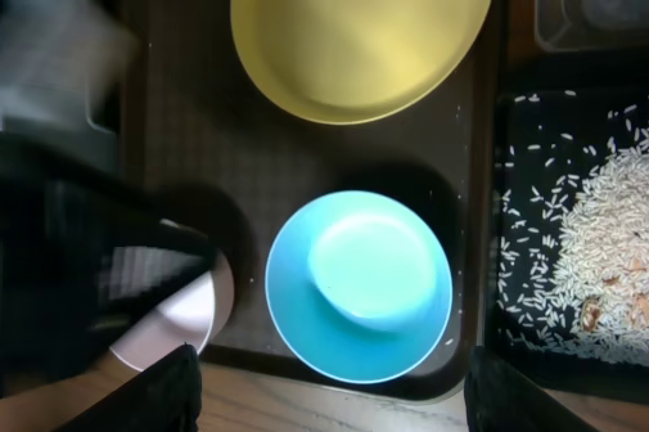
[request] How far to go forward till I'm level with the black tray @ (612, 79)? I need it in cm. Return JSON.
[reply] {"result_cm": 19}
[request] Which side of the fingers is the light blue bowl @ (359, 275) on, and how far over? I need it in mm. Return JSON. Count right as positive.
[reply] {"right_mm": 21}
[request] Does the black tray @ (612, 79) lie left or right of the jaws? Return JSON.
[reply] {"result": "right"}
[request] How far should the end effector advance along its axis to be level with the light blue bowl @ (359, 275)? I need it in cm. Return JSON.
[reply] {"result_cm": 19}
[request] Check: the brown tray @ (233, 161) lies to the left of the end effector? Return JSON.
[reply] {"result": true}
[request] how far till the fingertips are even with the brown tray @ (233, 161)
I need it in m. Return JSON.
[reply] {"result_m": 0.26}
